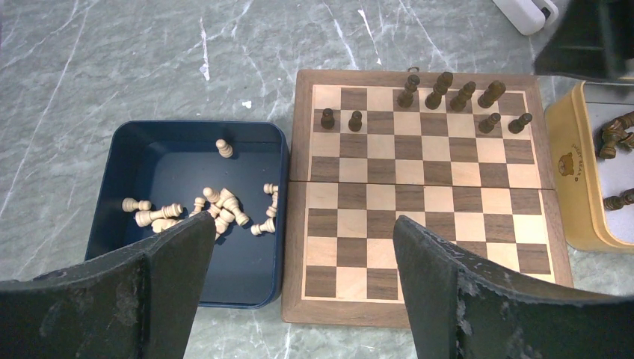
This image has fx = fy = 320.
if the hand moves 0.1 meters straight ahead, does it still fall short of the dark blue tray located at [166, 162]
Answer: Yes.
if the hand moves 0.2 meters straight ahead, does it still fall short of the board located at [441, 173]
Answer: No.
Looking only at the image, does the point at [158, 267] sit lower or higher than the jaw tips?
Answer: Lower.
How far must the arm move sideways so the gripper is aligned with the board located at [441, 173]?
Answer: Right 141 millimeters.
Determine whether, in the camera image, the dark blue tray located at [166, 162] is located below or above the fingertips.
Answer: Above.
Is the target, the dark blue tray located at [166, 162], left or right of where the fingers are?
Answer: Left.
